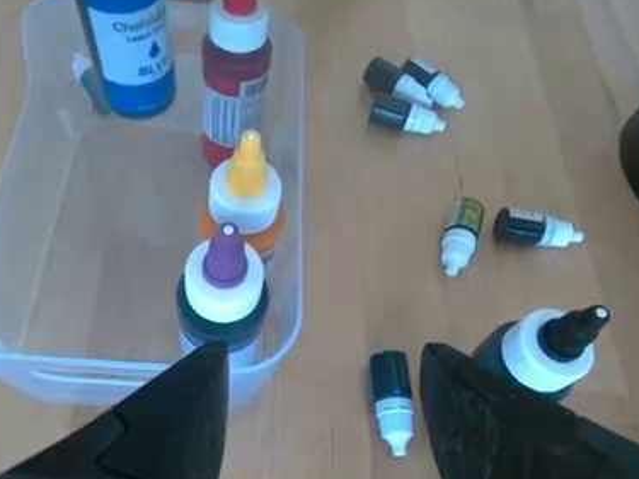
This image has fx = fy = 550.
(1) Sliding the larger black-nozzled bottle near (537, 350) straight sideways out of the frame, which way is the longer trip, left or right?
Solution: left
(2) For a narrow frame that holds only half the photo, left or right, which half should go in so the larger black-nozzled bottle near (537, 350) is included?
Solution: right
(3) When a scanner sweeps this picture from top to bottom, does it reach the yellow-tipped bottle near (246, 181) later than the larger black-nozzled bottle near (537, 350)?
Solution: no
(4) Which of the yellow-tipped bottle near (246, 181) or the white cap near (394, 406) would a wiper moving downward from the image's top border reach sooner?
Solution: the yellow-tipped bottle
(5) When swapping the yellow-tipped bottle near (246, 181) and the white cap near (394, 406), which object travels toward the left of the frame: the white cap near (394, 406) or the yellow-tipped bottle near (246, 181)?
Solution: the white cap
(6) Which sits closer to the frame's right border: the white cap near (394, 406) or the yellow-tipped bottle near (246, 181)?
Solution: the white cap
